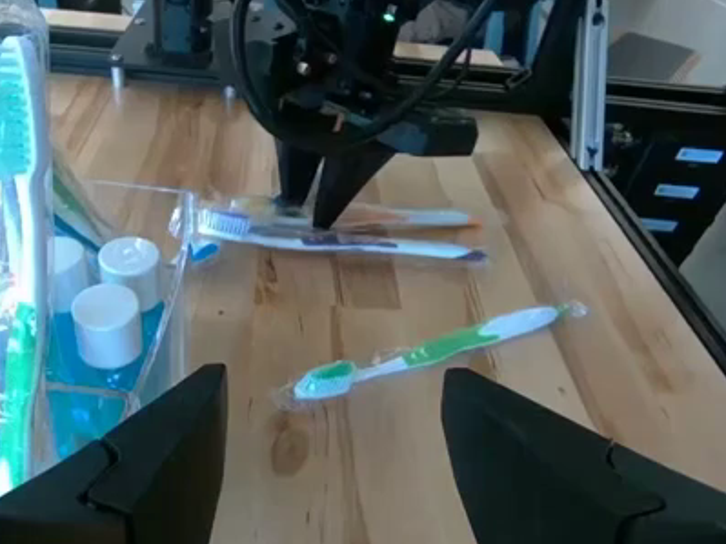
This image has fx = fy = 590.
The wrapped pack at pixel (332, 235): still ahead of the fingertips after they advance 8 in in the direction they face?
Yes.

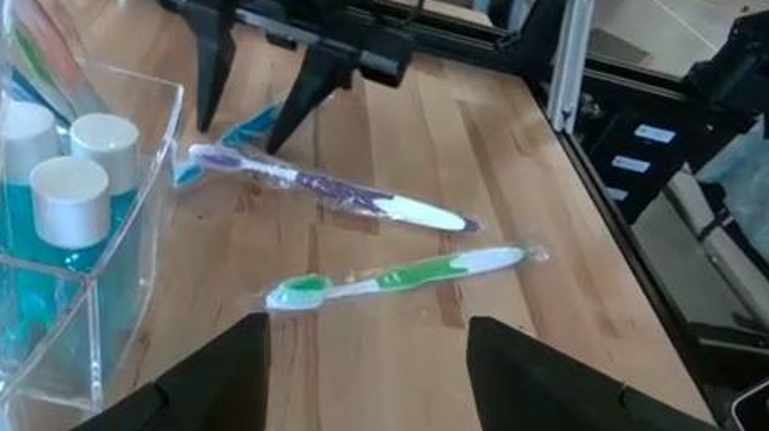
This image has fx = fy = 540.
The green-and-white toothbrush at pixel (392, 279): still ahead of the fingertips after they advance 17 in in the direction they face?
No.

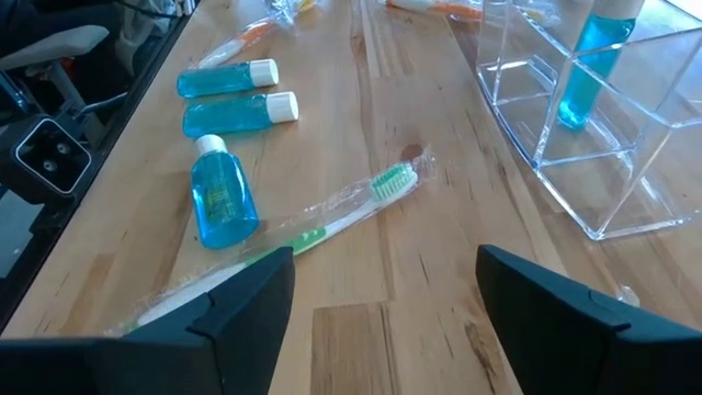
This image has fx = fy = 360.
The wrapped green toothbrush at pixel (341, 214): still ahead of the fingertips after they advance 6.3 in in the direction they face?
No.

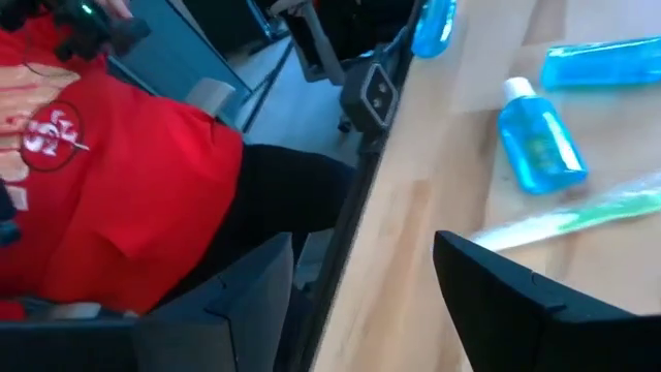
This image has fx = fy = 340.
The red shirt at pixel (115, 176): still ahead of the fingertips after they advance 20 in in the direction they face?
No.

